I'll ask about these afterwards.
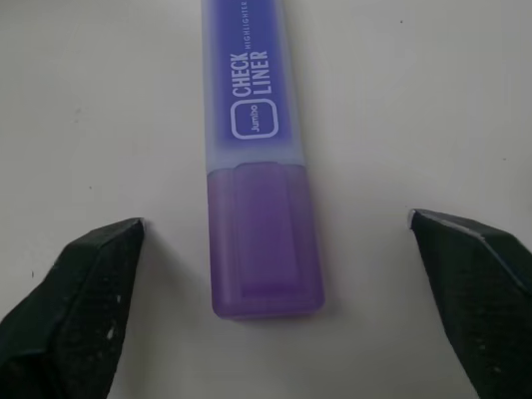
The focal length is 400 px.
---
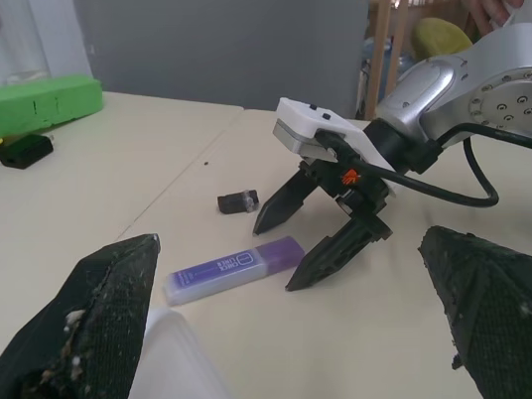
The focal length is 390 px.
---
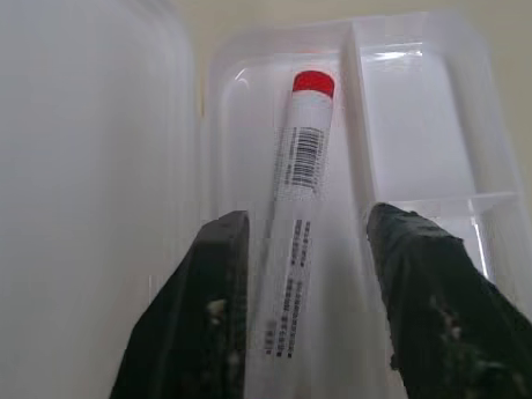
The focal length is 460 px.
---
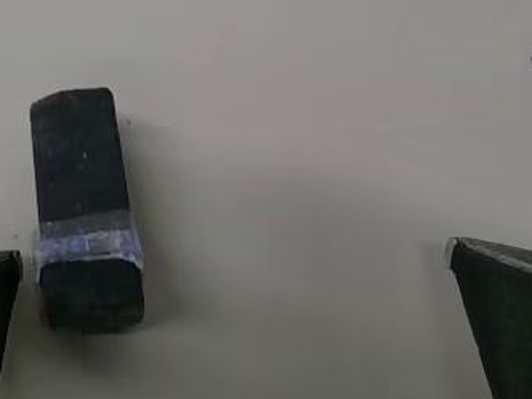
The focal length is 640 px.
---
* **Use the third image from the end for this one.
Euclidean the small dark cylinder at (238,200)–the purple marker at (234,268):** 0.092 m
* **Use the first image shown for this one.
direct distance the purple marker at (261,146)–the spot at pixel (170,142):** 0.031 m
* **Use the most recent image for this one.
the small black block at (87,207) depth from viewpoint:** 0.091 m
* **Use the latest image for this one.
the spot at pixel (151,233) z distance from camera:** 0.105 m
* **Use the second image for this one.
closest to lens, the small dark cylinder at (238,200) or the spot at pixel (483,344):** the spot at pixel (483,344)
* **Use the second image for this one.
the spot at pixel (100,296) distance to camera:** 0.066 m
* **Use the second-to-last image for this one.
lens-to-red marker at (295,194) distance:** 0.142 m
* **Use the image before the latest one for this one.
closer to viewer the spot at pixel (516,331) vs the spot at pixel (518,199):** the spot at pixel (516,331)
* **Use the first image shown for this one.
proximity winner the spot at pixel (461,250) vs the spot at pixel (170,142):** the spot at pixel (461,250)
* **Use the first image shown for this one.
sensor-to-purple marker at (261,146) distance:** 0.094 m
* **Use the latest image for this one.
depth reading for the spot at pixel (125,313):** 0.089 m
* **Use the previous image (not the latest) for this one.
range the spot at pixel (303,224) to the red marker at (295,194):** 0.010 m
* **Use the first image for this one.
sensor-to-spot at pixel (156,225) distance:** 0.101 m
